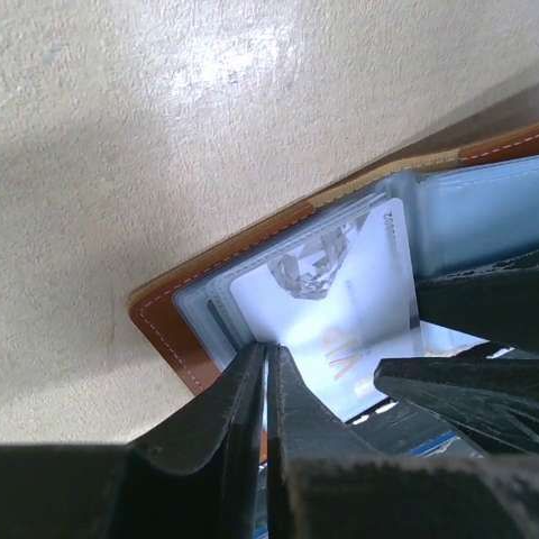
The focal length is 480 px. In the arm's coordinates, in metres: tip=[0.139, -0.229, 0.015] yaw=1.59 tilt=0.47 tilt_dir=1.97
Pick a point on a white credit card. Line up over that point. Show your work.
White credit card: pixel (326, 302)
Going straight down, the gripper lands at: (252, 328)
Error right in the image ≈ 0.021 m
Error up in the image ≈ 0.012 m
Image right, in the arm's axes = (cos(yaw), sin(yaw)) = (cos(1.59), sin(1.59)) = (-0.019, 1.000)
Image up, in the arm's axes = (-sin(yaw), cos(yaw)) = (-1.000, -0.019)
Move = error right * image right + error up * image up = 0.021 * (-0.019, 1.000) + 0.012 * (-1.000, -0.019) = (-0.012, 0.021) m
Target = tip + move = (0.139, -0.229) + (-0.012, 0.021) = (0.127, -0.208) m
Length of the move = sqrt((-0.012)^2 + 0.021^2) = 0.024 m
Lined up before the move (within 0.02 m)? 0.024 >= 0.02, so no
